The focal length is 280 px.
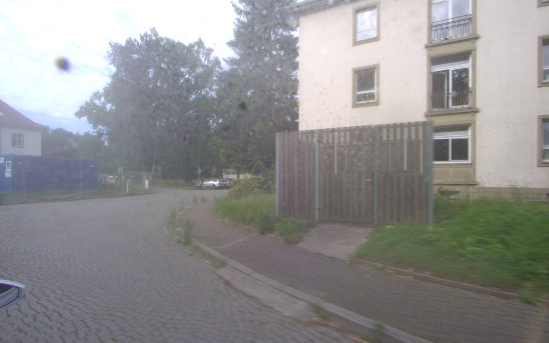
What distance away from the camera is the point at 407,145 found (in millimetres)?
6718

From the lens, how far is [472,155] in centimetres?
1404

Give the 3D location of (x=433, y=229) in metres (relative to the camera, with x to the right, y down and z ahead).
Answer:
(3.43, 1.09, 6.05)

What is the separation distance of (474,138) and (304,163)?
431 inches

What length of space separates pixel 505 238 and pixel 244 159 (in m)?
16.1

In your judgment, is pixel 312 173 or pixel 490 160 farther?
pixel 490 160

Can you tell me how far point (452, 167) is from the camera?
14.3 m

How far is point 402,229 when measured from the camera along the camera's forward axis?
19.4 ft

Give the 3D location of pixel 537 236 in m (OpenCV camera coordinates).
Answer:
(3.69, 0.81, 3.94)

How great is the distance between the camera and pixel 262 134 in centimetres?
1806

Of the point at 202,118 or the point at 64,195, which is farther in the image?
the point at 202,118

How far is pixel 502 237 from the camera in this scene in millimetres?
4642

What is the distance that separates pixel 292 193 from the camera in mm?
8118

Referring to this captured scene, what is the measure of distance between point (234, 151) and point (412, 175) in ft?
48.2

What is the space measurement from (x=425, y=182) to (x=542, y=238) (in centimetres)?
245

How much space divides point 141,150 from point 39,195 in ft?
68.6

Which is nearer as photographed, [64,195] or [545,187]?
[545,187]

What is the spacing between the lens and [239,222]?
872 centimetres

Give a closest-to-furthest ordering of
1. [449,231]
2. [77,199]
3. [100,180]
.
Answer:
[449,231], [77,199], [100,180]

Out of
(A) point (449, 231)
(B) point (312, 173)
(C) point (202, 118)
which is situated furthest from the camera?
(C) point (202, 118)

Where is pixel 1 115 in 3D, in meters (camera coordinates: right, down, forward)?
(-42.56, -9.12, 43.64)

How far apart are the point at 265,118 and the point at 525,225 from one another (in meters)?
15.4

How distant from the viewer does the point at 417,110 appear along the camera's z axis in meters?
15.1
